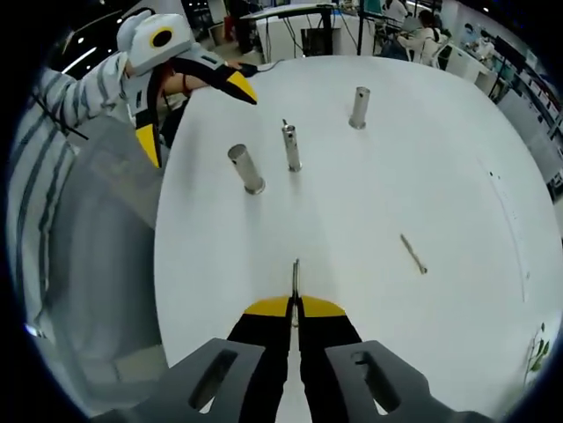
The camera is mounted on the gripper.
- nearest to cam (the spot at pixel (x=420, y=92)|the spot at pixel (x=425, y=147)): the spot at pixel (x=425, y=147)
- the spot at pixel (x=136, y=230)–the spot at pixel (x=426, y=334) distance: 40.7 centimetres
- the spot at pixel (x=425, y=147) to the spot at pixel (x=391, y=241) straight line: 17.4 centimetres
